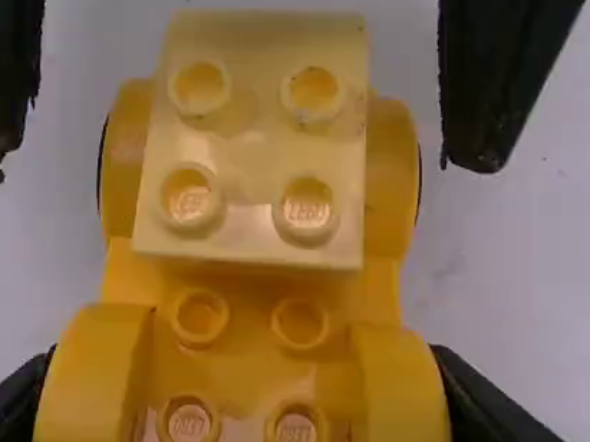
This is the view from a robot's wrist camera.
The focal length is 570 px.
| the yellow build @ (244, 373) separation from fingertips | 1.2 cm |
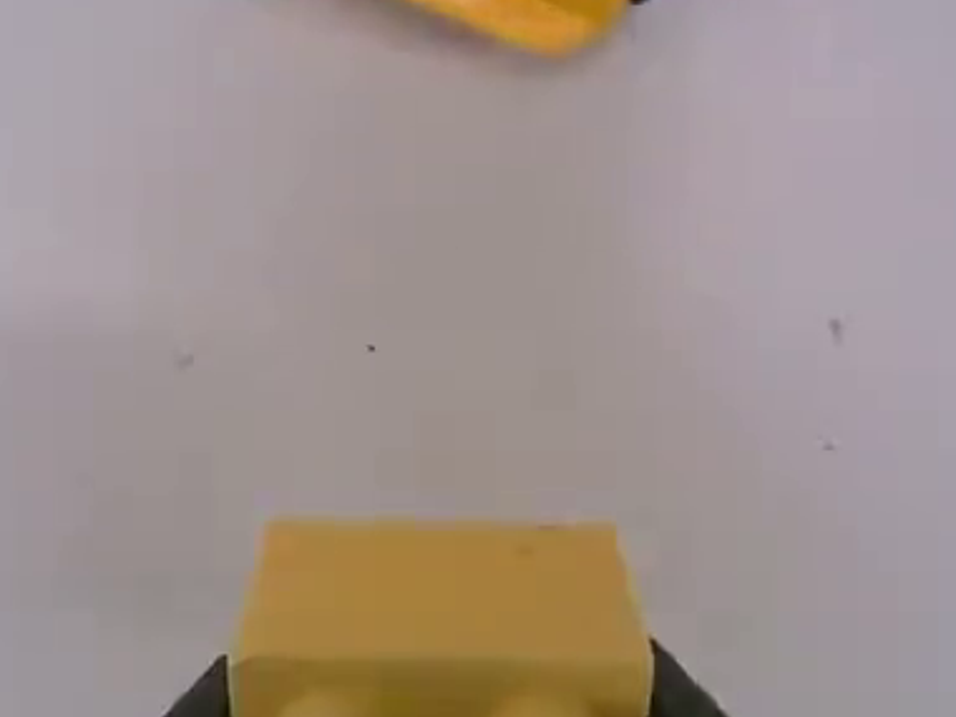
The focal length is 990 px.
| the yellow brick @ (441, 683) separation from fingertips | 1.9 cm |
